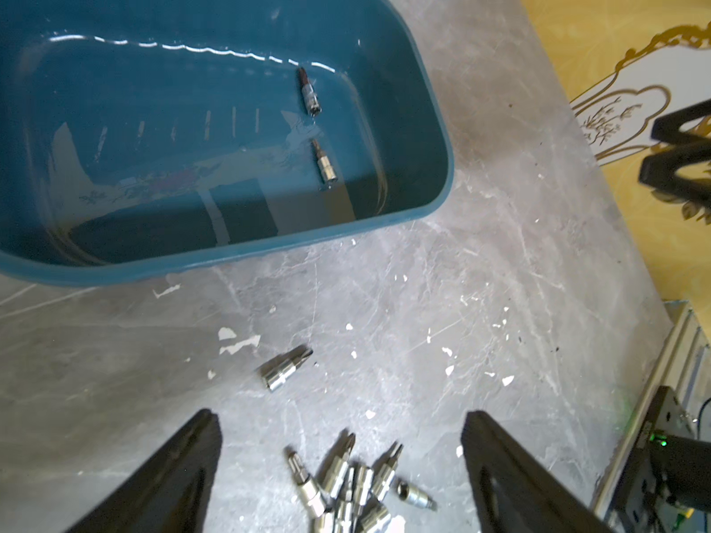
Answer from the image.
The table at (x=509, y=277) is less than 20 cm from camera, true?
No
Which has more distance from the camera: the desktop at (x=462, y=300) or the storage box at (x=116, y=275)?
The desktop
How far from the camera would you say pixel (x=602, y=300) is, in centimeters?
40.4 cm
Is pixel (x=381, y=472) nearer the camera than pixel (x=404, y=214) is?
No
How far from the camera would you say pixel (x=317, y=459) is, in centimeters?
18.4 cm
